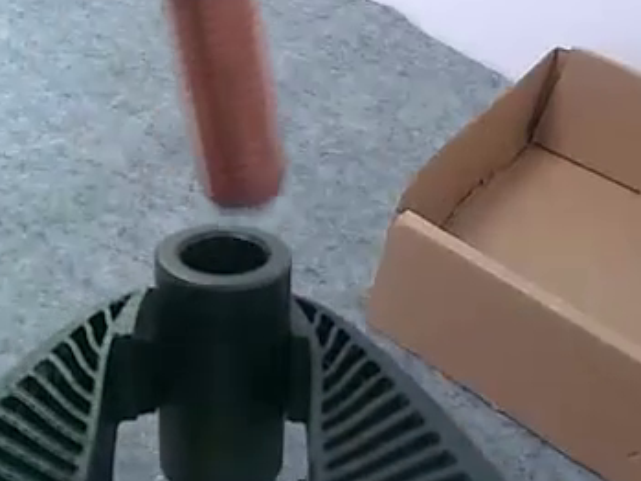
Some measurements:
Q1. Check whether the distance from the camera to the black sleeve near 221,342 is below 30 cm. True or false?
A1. True.

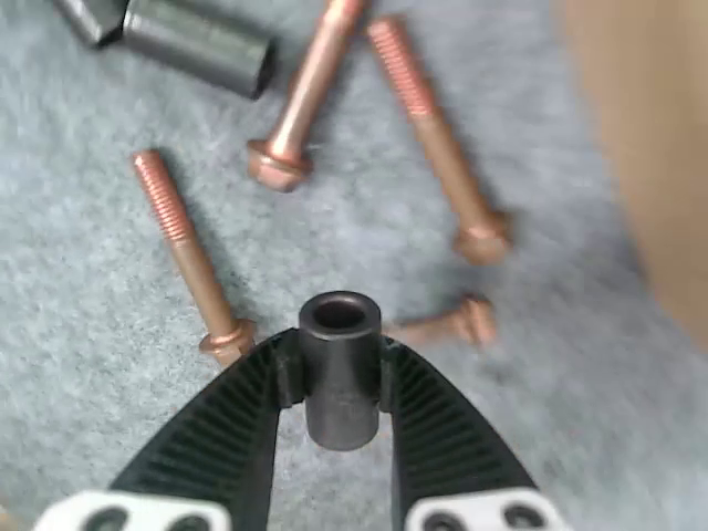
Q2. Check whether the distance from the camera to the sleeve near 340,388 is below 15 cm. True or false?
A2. True.

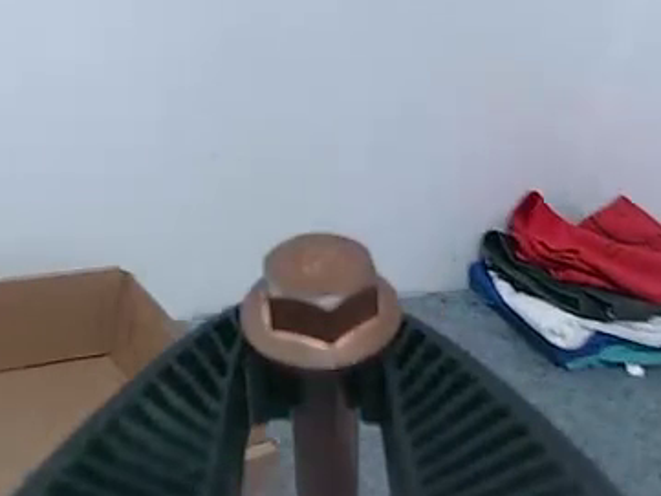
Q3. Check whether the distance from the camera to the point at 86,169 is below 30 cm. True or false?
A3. False.

